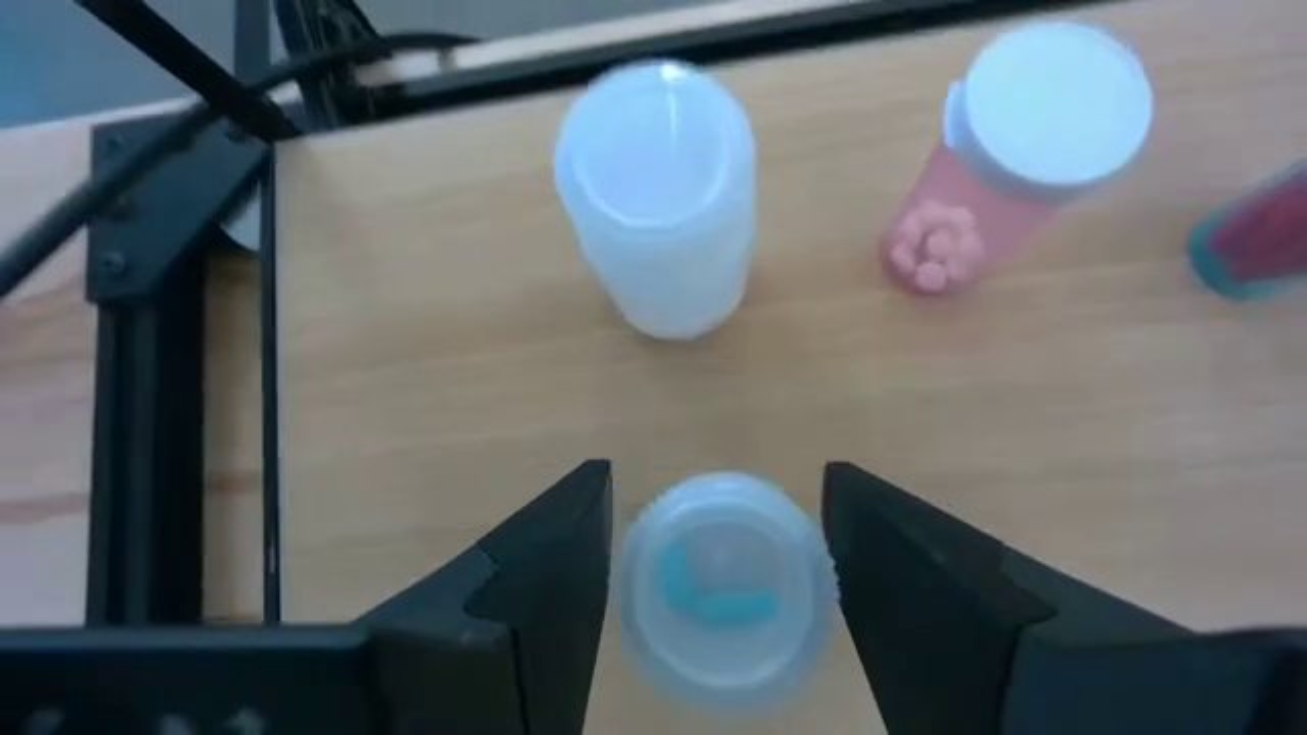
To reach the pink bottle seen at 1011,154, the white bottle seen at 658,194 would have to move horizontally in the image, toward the right.
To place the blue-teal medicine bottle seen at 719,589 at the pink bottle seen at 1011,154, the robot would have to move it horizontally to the right in the image.
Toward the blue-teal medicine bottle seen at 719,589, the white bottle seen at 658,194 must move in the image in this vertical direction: down.
